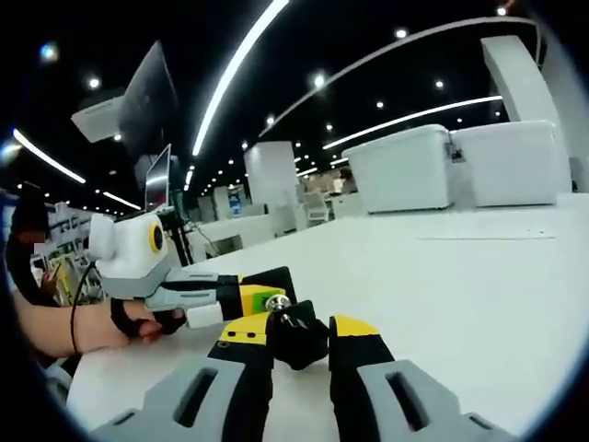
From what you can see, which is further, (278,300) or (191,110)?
(191,110)

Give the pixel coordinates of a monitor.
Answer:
[152, 115]

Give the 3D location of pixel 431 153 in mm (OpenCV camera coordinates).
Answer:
(405, -220, 493)

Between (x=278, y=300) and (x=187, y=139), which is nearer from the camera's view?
(x=278, y=300)

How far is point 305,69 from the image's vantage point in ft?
7.99

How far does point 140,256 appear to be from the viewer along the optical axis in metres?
0.11

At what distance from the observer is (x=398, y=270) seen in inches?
9.32

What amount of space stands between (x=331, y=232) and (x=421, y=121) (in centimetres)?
488.2

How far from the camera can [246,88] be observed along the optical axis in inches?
104.46

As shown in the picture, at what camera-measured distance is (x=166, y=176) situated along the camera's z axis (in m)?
0.55

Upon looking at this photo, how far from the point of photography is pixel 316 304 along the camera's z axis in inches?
7.96

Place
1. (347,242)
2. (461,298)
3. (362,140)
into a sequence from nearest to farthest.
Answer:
(461,298)
(347,242)
(362,140)

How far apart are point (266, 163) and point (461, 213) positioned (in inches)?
183.83

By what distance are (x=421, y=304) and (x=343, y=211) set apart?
276.8 cm

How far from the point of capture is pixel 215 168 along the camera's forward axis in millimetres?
4837

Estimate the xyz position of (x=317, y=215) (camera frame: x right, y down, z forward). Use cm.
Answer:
(21.8, -12.1, 321.4)

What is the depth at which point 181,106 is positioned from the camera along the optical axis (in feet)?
7.48

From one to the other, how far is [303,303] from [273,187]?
4.69 meters
